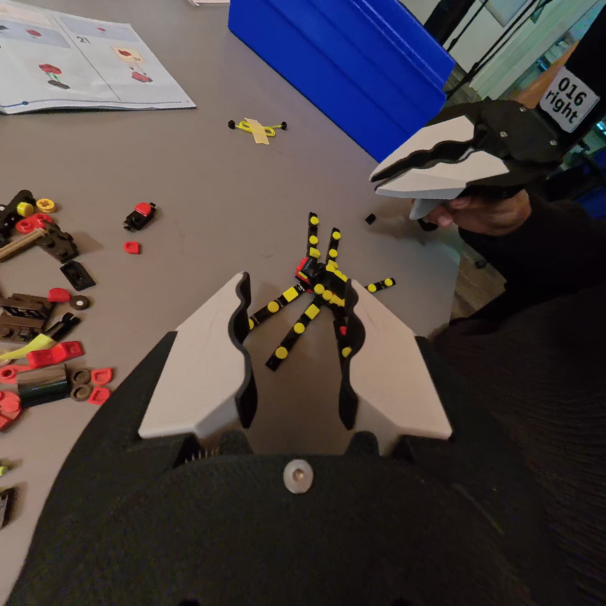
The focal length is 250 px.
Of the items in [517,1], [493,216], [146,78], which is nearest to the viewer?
[146,78]

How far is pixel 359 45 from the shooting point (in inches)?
10.99

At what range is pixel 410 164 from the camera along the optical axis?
200 millimetres

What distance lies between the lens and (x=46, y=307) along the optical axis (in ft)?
0.417

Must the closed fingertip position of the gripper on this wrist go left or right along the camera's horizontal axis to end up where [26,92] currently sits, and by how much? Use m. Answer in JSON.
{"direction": "left", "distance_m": 0.183}

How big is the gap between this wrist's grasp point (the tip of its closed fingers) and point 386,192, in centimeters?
10.4

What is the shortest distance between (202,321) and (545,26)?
5.701 meters

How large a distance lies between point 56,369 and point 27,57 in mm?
225

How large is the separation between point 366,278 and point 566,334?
6.49 inches

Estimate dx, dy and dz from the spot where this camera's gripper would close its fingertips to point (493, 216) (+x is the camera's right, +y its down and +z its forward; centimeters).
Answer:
(19.2, -7.3, 10.4)

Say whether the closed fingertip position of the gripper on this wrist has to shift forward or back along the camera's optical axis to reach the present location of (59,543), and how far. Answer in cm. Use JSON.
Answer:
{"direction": "back", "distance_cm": 10.8}

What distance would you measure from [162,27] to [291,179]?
0.208 m

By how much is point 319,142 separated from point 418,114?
122mm

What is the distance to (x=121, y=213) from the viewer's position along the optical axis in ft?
0.551

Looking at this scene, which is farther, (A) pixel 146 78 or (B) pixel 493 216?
(B) pixel 493 216

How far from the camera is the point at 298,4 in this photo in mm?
275

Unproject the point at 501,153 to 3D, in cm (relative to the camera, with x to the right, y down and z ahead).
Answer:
(15.9, -12.0, 20.4)

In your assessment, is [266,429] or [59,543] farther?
[266,429]

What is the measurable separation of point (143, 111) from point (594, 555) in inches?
15.83

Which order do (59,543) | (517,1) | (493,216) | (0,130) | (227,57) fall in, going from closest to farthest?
(59,543)
(0,130)
(493,216)
(227,57)
(517,1)

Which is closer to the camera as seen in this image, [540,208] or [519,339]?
[519,339]

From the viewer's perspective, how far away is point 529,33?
337.1 cm

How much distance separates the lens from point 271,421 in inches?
6.26

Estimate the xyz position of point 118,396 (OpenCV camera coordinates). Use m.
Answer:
(-0.051, 0.026, 0.070)

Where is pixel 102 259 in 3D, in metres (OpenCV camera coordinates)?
(-0.120, -0.026, 0.152)

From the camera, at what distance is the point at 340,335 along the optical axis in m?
0.204

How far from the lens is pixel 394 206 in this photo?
1.111ft
